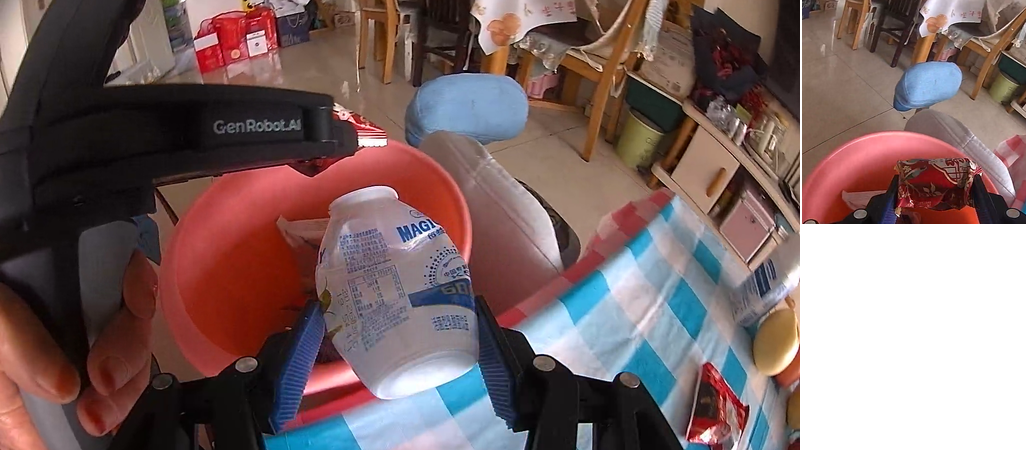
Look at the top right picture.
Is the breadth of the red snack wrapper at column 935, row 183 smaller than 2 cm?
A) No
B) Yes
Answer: A) No
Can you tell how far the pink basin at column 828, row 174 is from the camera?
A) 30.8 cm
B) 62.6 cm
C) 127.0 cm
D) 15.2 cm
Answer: D) 15.2 cm
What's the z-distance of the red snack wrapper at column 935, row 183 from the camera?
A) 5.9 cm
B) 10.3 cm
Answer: B) 10.3 cm
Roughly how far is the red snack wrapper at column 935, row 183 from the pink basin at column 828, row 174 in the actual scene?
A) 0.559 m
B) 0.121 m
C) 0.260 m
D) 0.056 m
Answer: B) 0.121 m
